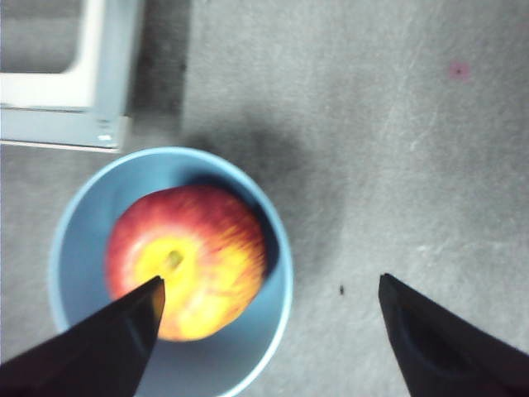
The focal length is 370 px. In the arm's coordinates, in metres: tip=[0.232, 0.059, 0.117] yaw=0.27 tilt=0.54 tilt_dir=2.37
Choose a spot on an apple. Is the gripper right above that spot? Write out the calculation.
Apple: pixel (185, 260)
Where the gripper would land: (319, 263)
Gap right in the image: about -0.046 m
Gap up in the image: about 0.005 m
Image right, in the arm's axes = (cos(yaw), sin(yaw)) = (cos(0.27), sin(0.27)) = (0.964, 0.267)
Image up, in the arm's axes = (-sin(yaw), cos(yaw)) = (-0.267, 0.964)
Move = gap right * image right + gap up * image up = -0.046 * (0.964, 0.267) + 0.005 * (-0.267, 0.964) = (-0.046, -0.007) m
New position = tip + move = (0.232, 0.059) + (-0.046, -0.007) = (0.186, 0.052) m
Distance to move = sqrt((-0.046)^2 + (-0.007)^2) = 0.047 m
Lined up (within 0.02 m)? 0.047 >= 0.02, so no
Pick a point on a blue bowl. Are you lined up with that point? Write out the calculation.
Blue bowl: pixel (79, 249)
Where the gripper would land: (319, 263)
Gap right in the image: about -0.114 m
Gap up in the image: about 0.008 m
Image right, in the arm's axes = (cos(yaw), sin(yaw)) = (cos(0.27), sin(0.27)) = (0.964, 0.267)
Image up, in the arm's axes = (-sin(yaw), cos(yaw)) = (-0.267, 0.964)
Move = gap right * image right + gap up * image up = -0.114 * (0.964, 0.267) + 0.008 * (-0.267, 0.964) = (-0.112, -0.023) m
New position = tip + move = (0.232, 0.059) + (-0.112, -0.023) = (0.120, 0.036) m
Distance to move = sqrt((-0.112)^2 + (-0.023)^2) = 0.114 m
Lined up (within 0.02 m)? 0.114 >= 0.02, so no
